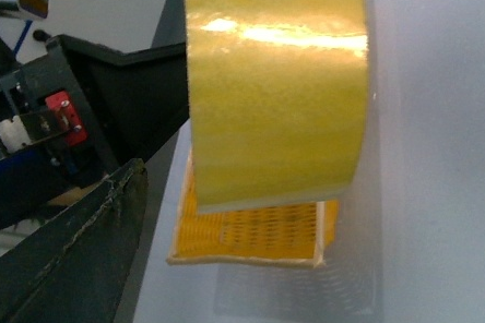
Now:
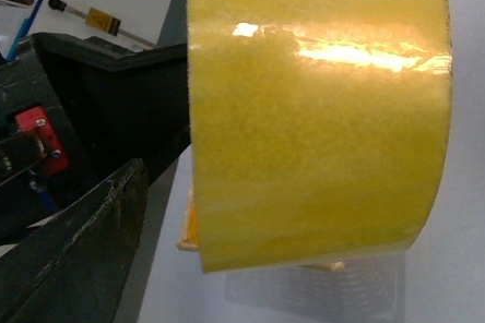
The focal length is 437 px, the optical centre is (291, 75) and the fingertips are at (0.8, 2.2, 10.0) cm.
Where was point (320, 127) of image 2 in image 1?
[283, 89]
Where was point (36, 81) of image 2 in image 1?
[62, 70]
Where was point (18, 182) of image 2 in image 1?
[43, 158]
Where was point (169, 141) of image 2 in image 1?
[167, 121]
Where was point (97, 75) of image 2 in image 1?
[106, 70]
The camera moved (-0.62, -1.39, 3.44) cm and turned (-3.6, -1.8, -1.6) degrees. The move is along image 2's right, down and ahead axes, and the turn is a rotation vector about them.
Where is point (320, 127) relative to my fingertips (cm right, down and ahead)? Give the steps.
In image 1: (283, 89)
Lens distortion: small
Without the rotation = (283, 89) rotated by (3.6, 1.8, 1.6) degrees = (297, 61)
Parallax in y = 61 - 127 = -66 px
Pixels from centre = 61 - 75 = -14 px
Depth = (focal length · move down - pixels from centre · move ahead) / parallax = (437 · (-1.39) - (-14) · 3.44) / (-66) = (-607.43 - (-48.16)) / (-66) = -559.27 / (-66) = 8.5 cm
Right of the camera = (x - centre x) · depth / focal length = (320 - 291) · 8.5 / 437 = 0.6 cm
Down from the camera = (y - centre y) · depth / focal length = (127 - 75) · 8.5 / 437 = 1.0 cm
From the fingertips = (right, down, depth) - fingertips = (0.6, 1.0, 8.5) - (0.8, 2.2, 10.0) = (-0.2, -1.2, -1.5) cm
Between the fingers? no
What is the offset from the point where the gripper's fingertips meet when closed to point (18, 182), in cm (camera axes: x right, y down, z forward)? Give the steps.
In image 1: (43, 158)
Lens distortion: small
Without the rotation = (43, 158) rotated by (3.6, 1.8, 1.6) degrees = (61, 122)
Parallax in y = 122 - 182 = -60 px
Pixels from centre = 122 - 75 = 47 px
Depth = (focal length · move down - pixels from centre · move ahead) / parallax = (437 · (-1.39) - 47 · 3.44) / (-60) = (-607.43 - 161.68) / (-60) = -769.11 / (-60) = 12.8 cm
Right of the camera = (x - centre x) · depth / focal length = (18 - 291) · 12.8 / 437 = -8.0 cm
Down from the camera = (y - centre y) · depth / focal length = (182 - 75) · 12.8 / 437 = 3.1 cm
From the fingertips = (right, down, depth) - fingertips = (-8.0, 3.1, 12.8) - (0.8, 2.2, 10.0) = (-8.8, 0.9, 2.8) cm
Between the fingers? no
